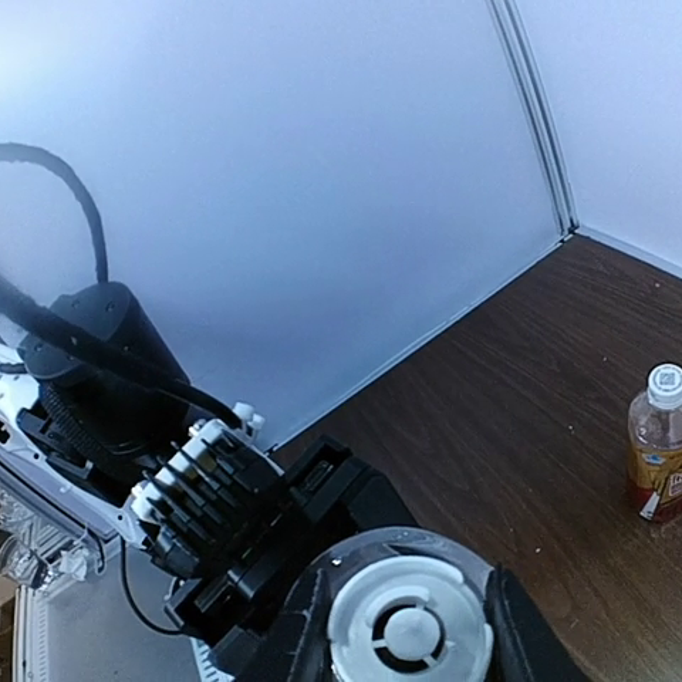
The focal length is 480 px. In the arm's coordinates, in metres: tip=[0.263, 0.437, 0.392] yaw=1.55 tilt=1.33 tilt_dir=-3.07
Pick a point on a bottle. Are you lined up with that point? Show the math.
Bottle: at (665, 418)
Going straight down, the gripper lands at: (406, 596)
Gap right in the image ≈ 0.125 m
Gap up in the image ≈ 0.175 m
Image right, in the arm's axes = (cos(yaw), sin(yaw)) = (cos(1.55), sin(1.55)) = (0.021, 1.000)
Image up, in the arm's axes = (-sin(yaw), cos(yaw)) = (-1.000, 0.021)
Move = gap right * image right + gap up * image up = 0.125 * (0.021, 1.000) + 0.175 * (-1.000, 0.021) = (-0.172, 0.129) m
Target = tip + move = (0.263, 0.437) + (-0.172, 0.129) = (0.091, 0.566) m
Length of the move = sqrt((-0.172)^2 + 0.129^2) = 0.215 m
Lined up (within 0.02 m)? 0.215 >= 0.02, so no
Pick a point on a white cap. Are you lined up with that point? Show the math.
White cap: at (668, 384)
Going straight down, the gripper lands at: (406, 596)
Gap right in the image ≈ 0.131 m
Gap up in the image ≈ 0.183 m
Image right, in the arm's axes = (cos(yaw), sin(yaw)) = (cos(1.55), sin(1.55)) = (0.021, 1.000)
Image up, in the arm's axes = (-sin(yaw), cos(yaw)) = (-1.000, 0.021)
Move = gap right * image right + gap up * image up = 0.131 * (0.021, 1.000) + 0.183 * (-1.000, 0.021) = (-0.180, 0.135) m
Target = tip + move = (0.263, 0.437) + (-0.180, 0.135) = (0.083, 0.572) m
Length of the move = sqrt((-0.180)^2 + 0.135^2) = 0.225 m
Lined up (within 0.02 m)? 0.225 >= 0.02, so no
